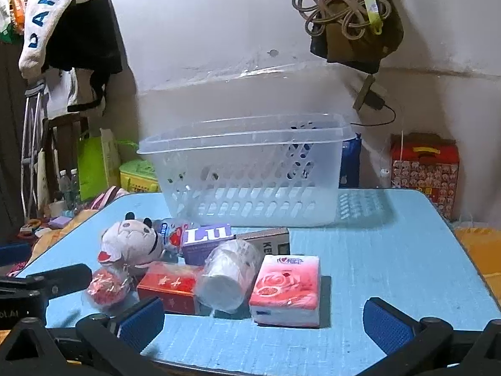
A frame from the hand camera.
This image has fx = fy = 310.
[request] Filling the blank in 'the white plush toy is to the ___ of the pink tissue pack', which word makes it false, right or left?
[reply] right
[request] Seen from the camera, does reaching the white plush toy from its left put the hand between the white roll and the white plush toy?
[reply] no
